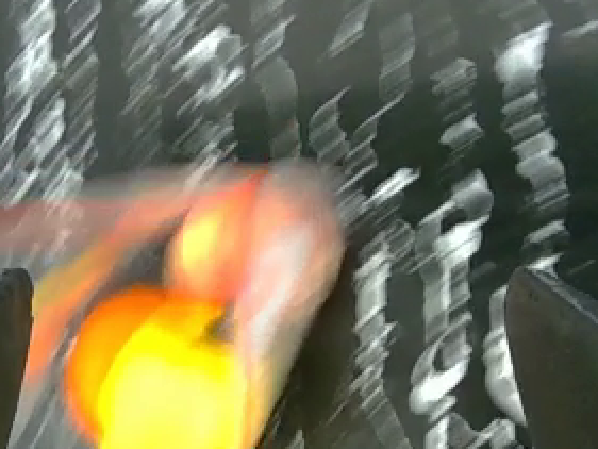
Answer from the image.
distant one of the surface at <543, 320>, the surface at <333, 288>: surface at <333, 288>
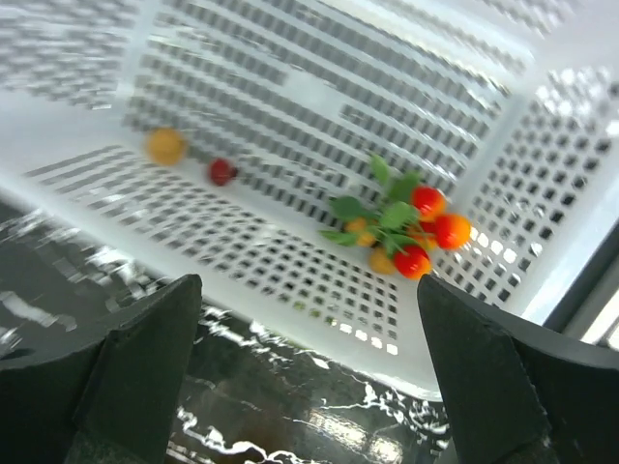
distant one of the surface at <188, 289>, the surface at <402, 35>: surface at <402, 35>
